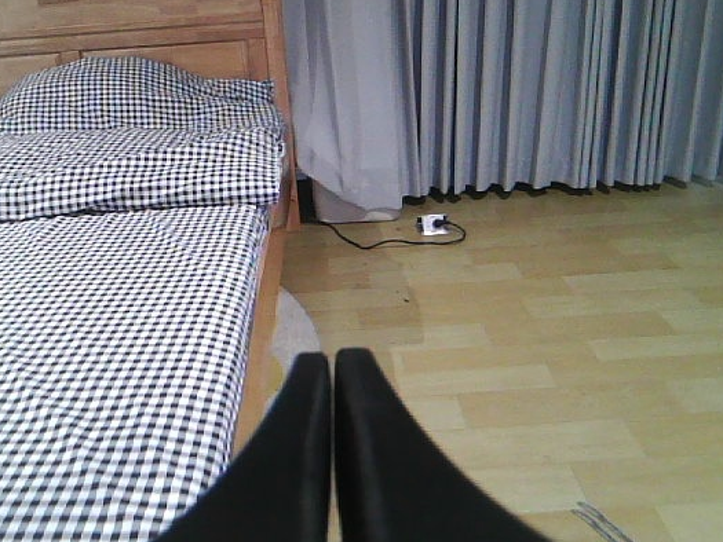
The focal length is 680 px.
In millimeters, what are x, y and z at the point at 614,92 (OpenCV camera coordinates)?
(975, -690, 2666)

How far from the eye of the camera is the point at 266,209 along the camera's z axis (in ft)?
5.228

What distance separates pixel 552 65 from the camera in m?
2.622

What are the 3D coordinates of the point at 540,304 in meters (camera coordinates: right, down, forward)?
(0.527, 0.098, 2.064)

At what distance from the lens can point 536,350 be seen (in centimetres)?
185.1

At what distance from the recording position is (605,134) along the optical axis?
2749 mm

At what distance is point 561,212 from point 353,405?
2.728 metres

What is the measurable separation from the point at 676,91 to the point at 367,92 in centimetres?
122.4

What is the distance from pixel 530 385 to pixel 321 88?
1332 millimetres

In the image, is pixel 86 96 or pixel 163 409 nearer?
pixel 163 409

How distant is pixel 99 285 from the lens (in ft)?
3.960

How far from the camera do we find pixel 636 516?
135.1cm

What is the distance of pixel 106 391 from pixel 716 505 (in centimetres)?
114.3

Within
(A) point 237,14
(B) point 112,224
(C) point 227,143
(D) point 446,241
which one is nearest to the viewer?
(B) point 112,224

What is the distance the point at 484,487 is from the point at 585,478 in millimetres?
207

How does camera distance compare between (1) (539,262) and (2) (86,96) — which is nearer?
(2) (86,96)

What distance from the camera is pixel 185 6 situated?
2245 millimetres

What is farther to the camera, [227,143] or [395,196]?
[395,196]

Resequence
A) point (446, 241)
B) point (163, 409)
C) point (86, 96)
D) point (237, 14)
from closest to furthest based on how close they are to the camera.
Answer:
1. point (163, 409)
2. point (86, 96)
3. point (237, 14)
4. point (446, 241)

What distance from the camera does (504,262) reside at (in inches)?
91.53

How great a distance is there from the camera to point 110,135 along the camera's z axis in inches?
70.85

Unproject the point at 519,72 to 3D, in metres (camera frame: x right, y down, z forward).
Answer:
(0.608, -0.766, 2.626)
